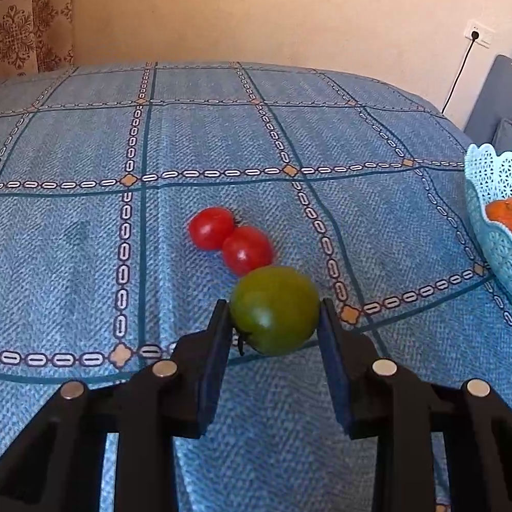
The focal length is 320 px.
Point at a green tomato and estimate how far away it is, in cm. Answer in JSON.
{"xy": [273, 304], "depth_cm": 10.7}
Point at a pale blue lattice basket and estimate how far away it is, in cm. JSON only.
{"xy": [493, 176], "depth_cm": 26.9}
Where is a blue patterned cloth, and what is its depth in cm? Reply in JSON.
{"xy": [27, 215], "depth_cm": 16.8}
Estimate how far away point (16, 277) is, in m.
0.139
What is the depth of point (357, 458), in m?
0.118
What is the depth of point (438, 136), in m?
0.361
